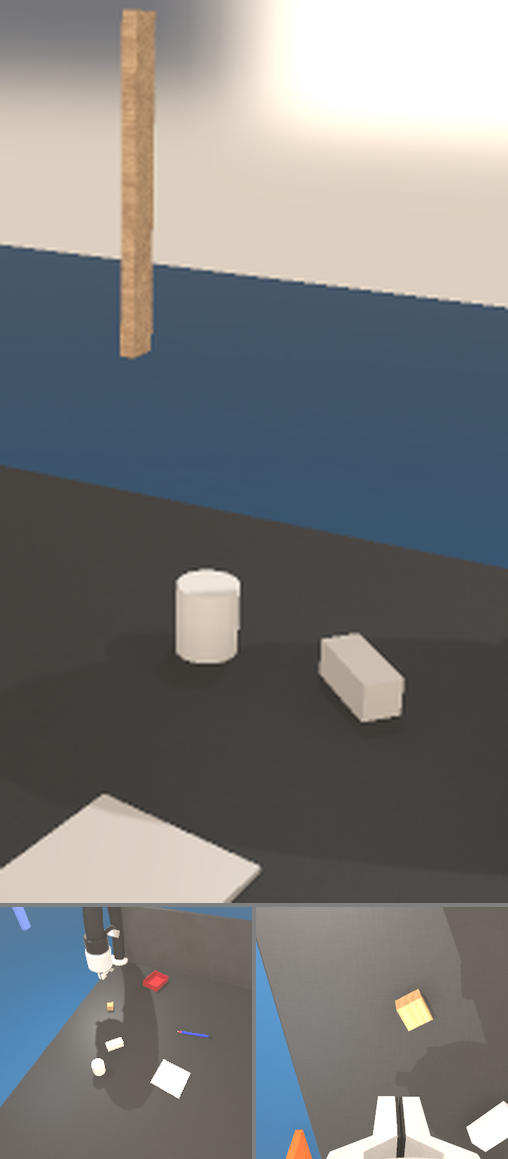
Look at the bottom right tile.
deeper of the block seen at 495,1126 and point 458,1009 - the block seen at 495,1126
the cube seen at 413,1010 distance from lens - 241 mm
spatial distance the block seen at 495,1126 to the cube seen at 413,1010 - 183 mm
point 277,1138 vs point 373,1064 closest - point 373,1064
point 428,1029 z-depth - 280 mm
